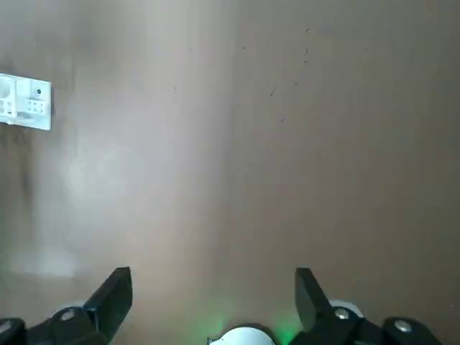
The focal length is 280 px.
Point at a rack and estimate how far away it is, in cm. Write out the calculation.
Pixel: (25, 101)
Opposite edges: (25, 77), (25, 126)
Size in the image = 126 − 77 = 49 px
Real size ≈ 9.9 cm
Depth = focal length × real size ÷ size in the image = 280 × 9.9 ÷ 49 = 56.6 cm
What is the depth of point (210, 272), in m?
0.643
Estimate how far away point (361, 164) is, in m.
0.566
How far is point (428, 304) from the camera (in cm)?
63.1
